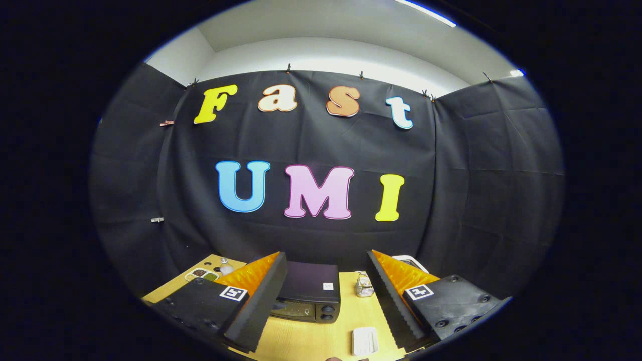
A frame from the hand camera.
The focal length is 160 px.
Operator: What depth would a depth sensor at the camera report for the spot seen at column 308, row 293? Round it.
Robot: Roughly 0.36 m
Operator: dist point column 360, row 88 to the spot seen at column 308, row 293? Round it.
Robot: Roughly 1.15 m
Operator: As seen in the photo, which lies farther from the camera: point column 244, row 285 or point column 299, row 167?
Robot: Point column 299, row 167
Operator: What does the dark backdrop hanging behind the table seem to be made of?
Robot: It seems to be made of fabric.
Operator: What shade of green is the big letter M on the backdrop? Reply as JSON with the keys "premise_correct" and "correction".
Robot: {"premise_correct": false, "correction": "The letter M is not green; it is pinkish purple."}
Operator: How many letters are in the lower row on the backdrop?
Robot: There are three letters in the lower row.
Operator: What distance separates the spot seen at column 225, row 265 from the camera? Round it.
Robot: Roughly 0.48 m
